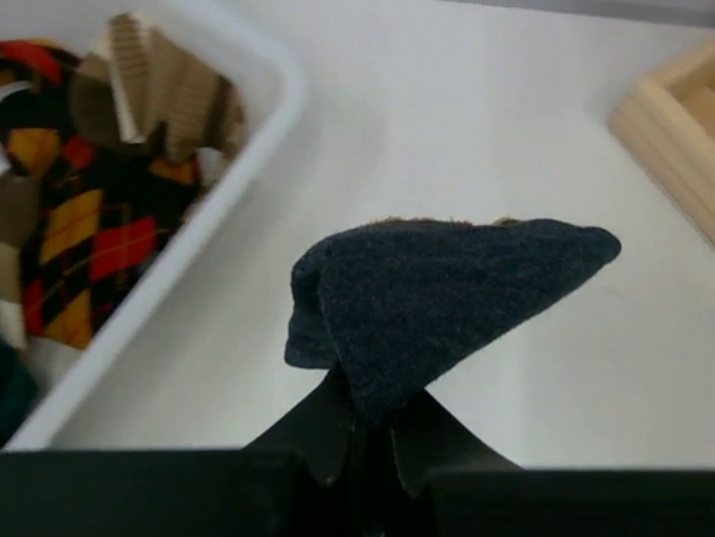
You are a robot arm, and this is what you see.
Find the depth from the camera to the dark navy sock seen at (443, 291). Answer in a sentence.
In this image, the depth of the dark navy sock seen at (443, 291) is roughly 10.0 cm.
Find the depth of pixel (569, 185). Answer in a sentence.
In this image, the depth of pixel (569, 185) is roughly 42.6 cm.
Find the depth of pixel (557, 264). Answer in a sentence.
In this image, the depth of pixel (557, 264) is roughly 10.0 cm.
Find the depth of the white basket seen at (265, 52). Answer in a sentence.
In this image, the depth of the white basket seen at (265, 52) is roughly 33.3 cm.
